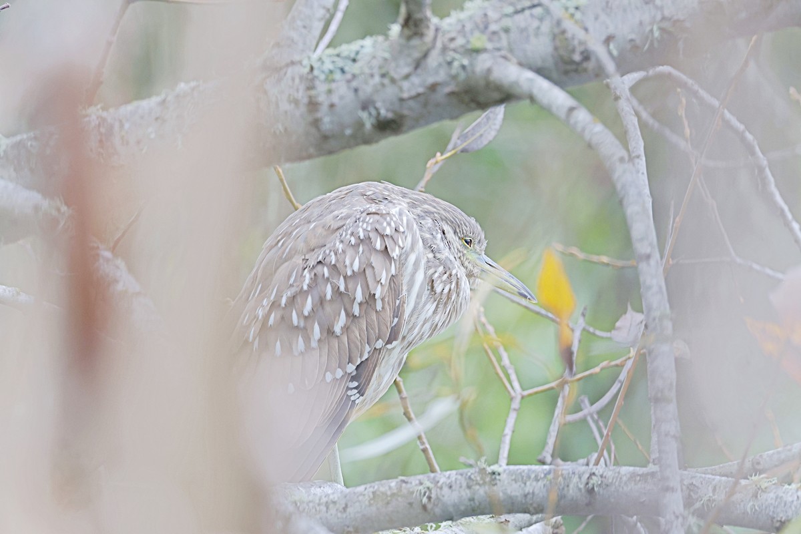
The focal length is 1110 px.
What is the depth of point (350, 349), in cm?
121.1
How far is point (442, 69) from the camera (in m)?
1.303
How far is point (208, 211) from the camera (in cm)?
67.4
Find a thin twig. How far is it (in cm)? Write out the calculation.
Location: (702, 153)
Opposite edges: (662, 270), (753, 37)
Apparent size = sqrt((753 - 662)**2 + (270 - 37)**2) = 250 px
True size ~ 21.4 cm
Depth = focal length * true size / apparent size = 1110 * 21.4 / 250 = 95.0 cm
